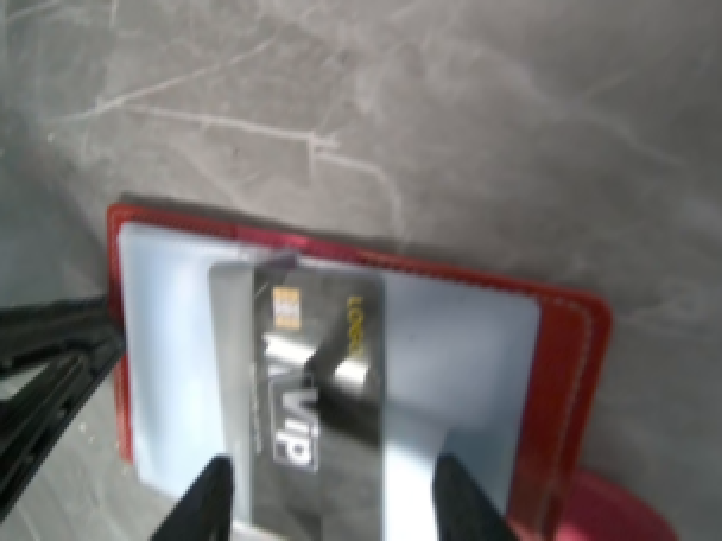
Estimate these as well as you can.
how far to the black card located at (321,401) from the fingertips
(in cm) 1.9 centimeters.
